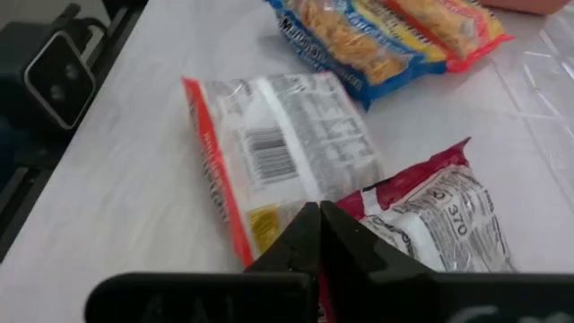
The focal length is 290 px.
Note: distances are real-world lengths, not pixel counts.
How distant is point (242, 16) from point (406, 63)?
156 mm

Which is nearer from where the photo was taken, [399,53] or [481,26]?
[399,53]

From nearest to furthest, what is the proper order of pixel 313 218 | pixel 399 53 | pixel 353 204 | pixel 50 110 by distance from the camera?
pixel 313 218 → pixel 353 204 → pixel 50 110 → pixel 399 53

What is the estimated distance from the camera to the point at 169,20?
0.25 m

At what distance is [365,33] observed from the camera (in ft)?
0.78

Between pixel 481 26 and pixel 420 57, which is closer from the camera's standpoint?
pixel 420 57

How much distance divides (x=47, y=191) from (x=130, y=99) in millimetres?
76

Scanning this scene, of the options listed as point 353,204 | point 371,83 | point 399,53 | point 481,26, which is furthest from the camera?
point 481,26

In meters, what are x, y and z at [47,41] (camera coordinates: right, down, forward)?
(-0.130, -0.065, 0.155)

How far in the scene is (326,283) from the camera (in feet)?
0.29

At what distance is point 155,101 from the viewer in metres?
0.20

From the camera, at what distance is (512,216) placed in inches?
8.01

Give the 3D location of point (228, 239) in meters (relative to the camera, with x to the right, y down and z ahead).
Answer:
(-0.032, 0.041, 0.156)

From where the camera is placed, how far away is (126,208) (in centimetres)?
15.4

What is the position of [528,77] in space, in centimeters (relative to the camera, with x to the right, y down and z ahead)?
(25.9, -9.1, 31.1)

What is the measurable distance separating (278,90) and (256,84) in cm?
1.3

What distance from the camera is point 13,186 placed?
152mm

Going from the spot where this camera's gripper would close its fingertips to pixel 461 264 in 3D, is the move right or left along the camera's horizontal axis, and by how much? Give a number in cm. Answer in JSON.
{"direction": "right", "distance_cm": 6.2}

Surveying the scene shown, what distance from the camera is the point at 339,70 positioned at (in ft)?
0.74

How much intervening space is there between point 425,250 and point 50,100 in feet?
0.66

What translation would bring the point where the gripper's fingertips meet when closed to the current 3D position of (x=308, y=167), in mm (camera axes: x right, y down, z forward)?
(0, -16, 42)

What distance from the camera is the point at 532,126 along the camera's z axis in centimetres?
26.6

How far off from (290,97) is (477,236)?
118 millimetres

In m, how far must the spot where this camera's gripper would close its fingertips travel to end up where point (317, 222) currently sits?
0.02

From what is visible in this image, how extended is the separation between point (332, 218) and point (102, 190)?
13.4 cm

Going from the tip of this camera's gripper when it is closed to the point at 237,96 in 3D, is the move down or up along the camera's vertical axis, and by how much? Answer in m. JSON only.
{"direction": "up", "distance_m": 0.055}
